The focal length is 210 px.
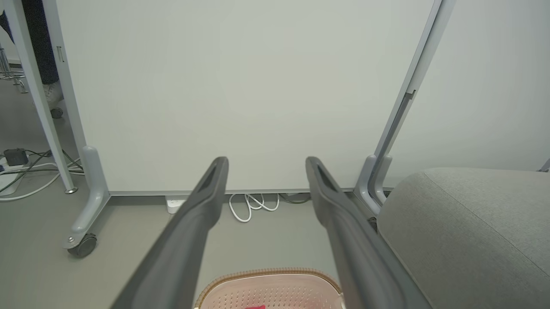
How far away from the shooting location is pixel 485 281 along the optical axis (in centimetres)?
34.4

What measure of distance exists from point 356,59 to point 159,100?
57.6 centimetres

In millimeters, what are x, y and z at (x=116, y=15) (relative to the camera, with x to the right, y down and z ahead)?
(-359, -304, 462)

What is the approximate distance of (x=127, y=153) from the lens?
0.619m

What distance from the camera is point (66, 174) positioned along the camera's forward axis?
718mm

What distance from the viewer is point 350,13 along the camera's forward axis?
0.552 metres

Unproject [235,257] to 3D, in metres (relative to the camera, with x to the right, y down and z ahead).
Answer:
(-0.113, 0.324, 0.615)

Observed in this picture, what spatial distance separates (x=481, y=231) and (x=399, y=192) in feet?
0.687

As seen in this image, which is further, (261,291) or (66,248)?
(66,248)

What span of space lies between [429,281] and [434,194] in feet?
0.639

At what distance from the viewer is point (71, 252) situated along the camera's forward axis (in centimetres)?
52.6

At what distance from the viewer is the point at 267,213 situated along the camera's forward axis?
790 millimetres

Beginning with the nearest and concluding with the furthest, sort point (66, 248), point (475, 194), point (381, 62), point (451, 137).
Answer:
point (475, 194) < point (66, 248) < point (381, 62) < point (451, 137)

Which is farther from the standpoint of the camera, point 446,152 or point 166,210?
point 446,152

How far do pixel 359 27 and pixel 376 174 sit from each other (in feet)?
1.835

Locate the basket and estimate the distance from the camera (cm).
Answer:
(266, 289), 44.6 cm

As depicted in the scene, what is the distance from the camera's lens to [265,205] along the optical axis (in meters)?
0.823

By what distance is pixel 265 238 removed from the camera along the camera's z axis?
0.688 m
